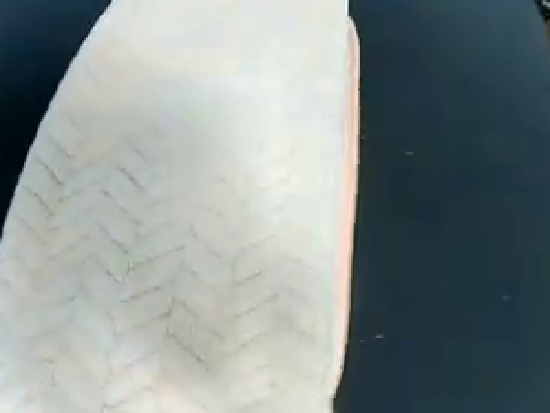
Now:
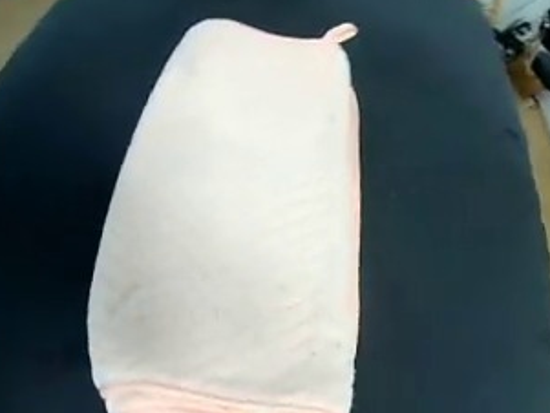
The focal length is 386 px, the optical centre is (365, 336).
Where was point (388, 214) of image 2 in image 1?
[396, 175]
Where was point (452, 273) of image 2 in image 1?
[479, 257]
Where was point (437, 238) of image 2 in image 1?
[461, 210]
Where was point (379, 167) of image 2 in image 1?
[386, 113]
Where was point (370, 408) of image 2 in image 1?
out of view
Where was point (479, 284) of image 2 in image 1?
[513, 273]
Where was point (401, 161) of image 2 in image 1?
[415, 108]
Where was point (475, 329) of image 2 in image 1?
[506, 335]
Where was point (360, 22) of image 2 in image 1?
out of view
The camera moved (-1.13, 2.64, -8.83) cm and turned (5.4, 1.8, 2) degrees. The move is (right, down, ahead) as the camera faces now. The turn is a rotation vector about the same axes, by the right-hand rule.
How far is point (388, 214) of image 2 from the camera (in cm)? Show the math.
Same point in image 1: (396, 175)
Lens distortion: too large to triangulate
Depth ≈ 33.8 cm
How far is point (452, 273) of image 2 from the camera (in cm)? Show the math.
Same point in image 1: (479, 257)
Lens distortion: small
Corrected for the turn = (479, 257) rotated by (-5.4, -1.8, -2) degrees = (462, 291)
Shift in y = 291 - 273 = 18 px
Pixels from centre = 291 - 336 = -45 px
Depth = (focal length × move down - pixels from centre × move ahead) / shift = (386 × 2.64 - (-45) × (-8.83)) / 18 = (1019.04 - 397.35) / 18 = 621.69 / 18 = 34.5 cm
